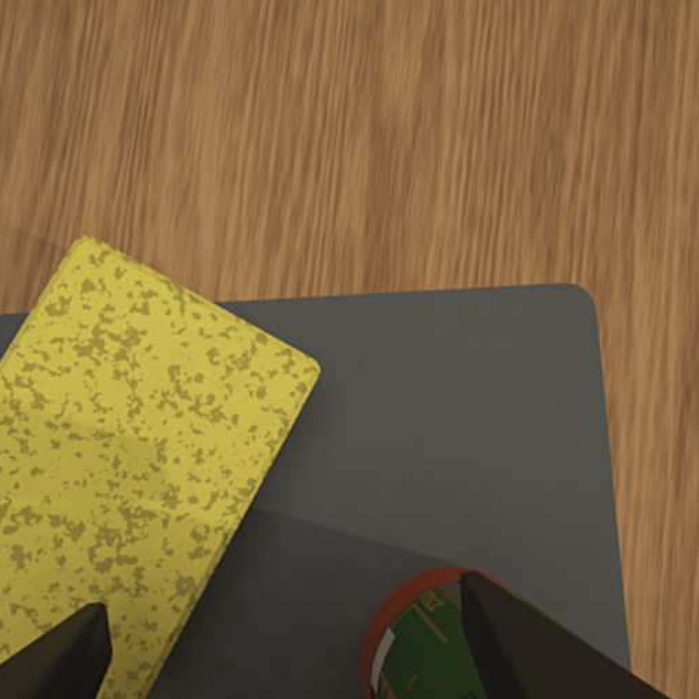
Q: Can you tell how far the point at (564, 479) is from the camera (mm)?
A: 208mm.
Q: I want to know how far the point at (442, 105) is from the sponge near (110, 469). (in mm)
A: 155mm.
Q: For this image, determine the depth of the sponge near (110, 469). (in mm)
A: 143mm.
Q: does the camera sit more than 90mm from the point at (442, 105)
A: Yes.
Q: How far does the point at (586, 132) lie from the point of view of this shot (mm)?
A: 219mm.
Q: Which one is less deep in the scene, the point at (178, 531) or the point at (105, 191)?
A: The point at (178, 531).
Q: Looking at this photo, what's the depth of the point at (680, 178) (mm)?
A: 224mm.
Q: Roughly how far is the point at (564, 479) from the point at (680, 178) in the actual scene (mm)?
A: 116mm.
